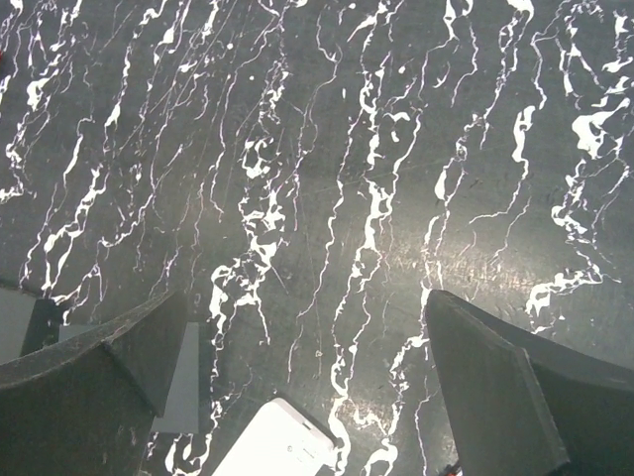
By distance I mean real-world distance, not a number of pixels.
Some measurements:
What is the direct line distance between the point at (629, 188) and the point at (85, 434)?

approximately 16.3 inches

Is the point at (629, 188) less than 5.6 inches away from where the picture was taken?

no

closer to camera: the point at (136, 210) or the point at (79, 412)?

the point at (79, 412)

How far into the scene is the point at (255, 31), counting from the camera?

approximately 18.1 inches

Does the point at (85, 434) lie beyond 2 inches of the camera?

yes

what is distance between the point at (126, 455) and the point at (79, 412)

approximately 1.1 inches

